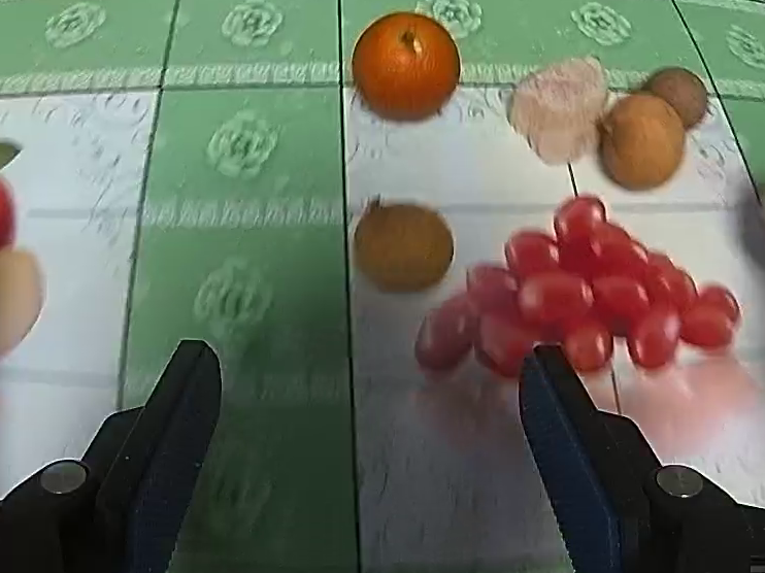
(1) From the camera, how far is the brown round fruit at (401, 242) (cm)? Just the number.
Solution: 15.3
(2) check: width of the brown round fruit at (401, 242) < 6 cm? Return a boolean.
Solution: true
